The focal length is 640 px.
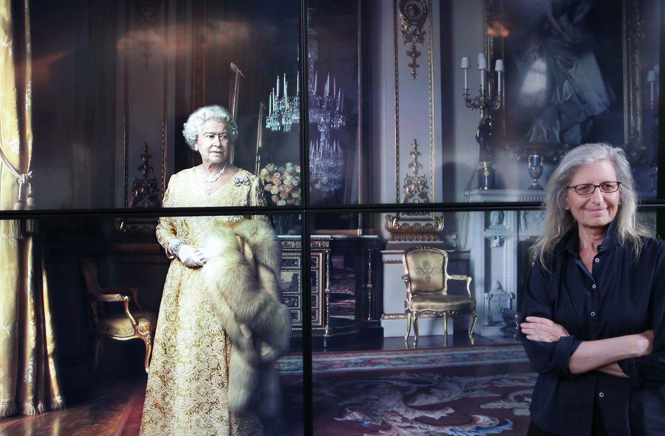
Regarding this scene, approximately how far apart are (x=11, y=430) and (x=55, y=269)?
59 centimetres

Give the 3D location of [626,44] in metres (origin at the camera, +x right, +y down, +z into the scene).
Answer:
(1.14, -0.67, 2.47)

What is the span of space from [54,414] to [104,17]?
140 centimetres

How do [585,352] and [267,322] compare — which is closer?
[585,352]

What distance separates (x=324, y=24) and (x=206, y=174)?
0.68 m

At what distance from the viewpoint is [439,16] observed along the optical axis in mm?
2340

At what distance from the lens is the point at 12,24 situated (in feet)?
7.17

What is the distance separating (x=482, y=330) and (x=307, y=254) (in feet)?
2.40

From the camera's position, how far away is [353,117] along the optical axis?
230 cm

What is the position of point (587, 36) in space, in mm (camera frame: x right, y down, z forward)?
(974, -693, 2437)

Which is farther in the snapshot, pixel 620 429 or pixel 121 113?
pixel 121 113

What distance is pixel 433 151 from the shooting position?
7.71ft

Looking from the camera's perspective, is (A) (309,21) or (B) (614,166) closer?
(B) (614,166)

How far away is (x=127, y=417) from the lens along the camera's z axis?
7.51ft

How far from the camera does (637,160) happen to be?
98.4 inches

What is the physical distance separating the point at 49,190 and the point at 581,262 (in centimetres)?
172

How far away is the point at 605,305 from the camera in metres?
1.65

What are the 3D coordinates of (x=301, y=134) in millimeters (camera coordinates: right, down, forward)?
(-108, -295, 2275)

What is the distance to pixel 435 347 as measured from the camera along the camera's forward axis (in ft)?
7.84

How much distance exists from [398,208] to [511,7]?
86 centimetres

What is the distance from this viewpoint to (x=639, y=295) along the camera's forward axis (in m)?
1.63
